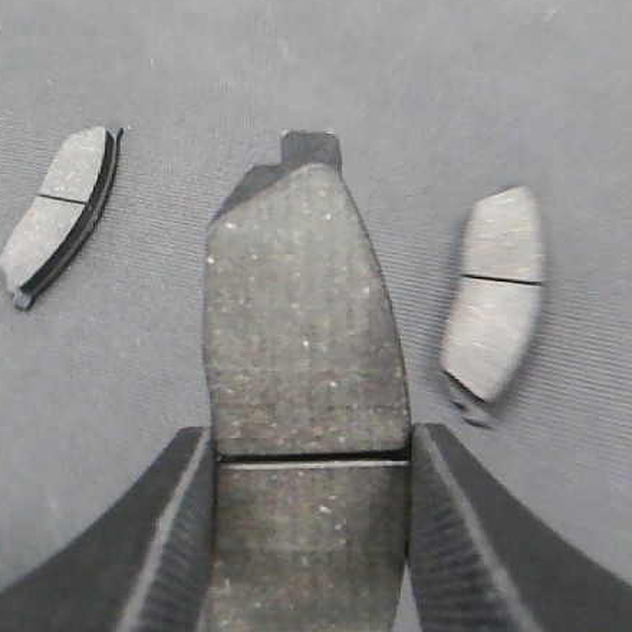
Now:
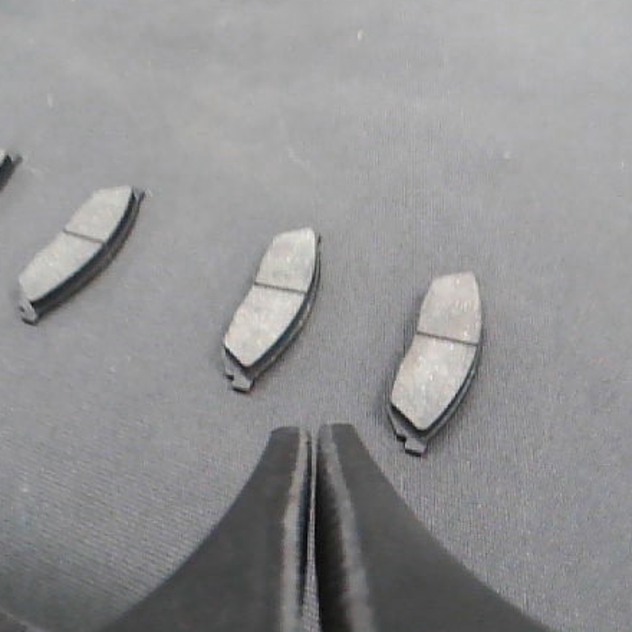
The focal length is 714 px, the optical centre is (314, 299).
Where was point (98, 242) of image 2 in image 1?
[80, 203]
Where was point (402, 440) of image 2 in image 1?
[462, 409]
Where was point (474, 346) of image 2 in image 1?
[537, 286]
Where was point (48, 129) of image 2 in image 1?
[1, 61]
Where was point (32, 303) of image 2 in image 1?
[21, 288]
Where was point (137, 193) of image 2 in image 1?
[113, 131]
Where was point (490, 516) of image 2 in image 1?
[575, 491]
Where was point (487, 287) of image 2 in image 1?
[543, 199]
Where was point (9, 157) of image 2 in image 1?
out of view
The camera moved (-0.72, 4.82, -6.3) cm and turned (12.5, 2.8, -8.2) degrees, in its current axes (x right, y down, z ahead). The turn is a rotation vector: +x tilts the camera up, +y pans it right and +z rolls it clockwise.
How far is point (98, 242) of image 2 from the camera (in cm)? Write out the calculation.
Same point in image 1: (80, 203)
Lens distortion: small
Without the rotation = (80, 203) rotated by (-12.5, -2.8, 8.2) degrees = (49, 324)
Shift in y = 324 − 242 = 82 px
Pixels from centre = 324 − 299 = 25 px
Depth = (focal length × move down − pixels from centre × move ahead) ÷ shift = (714 × 4.82 − 25 × (-6.3)) ÷ 82 = (3441.48 − (-157.5)) ÷ 82 = 3598.98 ÷ 82 = 43.9 cm
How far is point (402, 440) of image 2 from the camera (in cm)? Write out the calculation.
Same point in image 1: (462, 409)
Lens distortion: small
Without the rotation = (462, 409) rotated by (-12.5, -2.8, 8.2) degrees = (404, 594)
Shift in y = 594 − 440 = 154 px
Pixels from centre = 594 − 299 = 295 px
Depth = (focal length × move down − pixels from centre × move ahead) ÷ shift = (714 × 4.82 − 295 × (-6.3)) ÷ 154 = (3441.48 − (-1858.5)) ÷ 154 = 5299.98 ÷ 154 = 34.4 cm
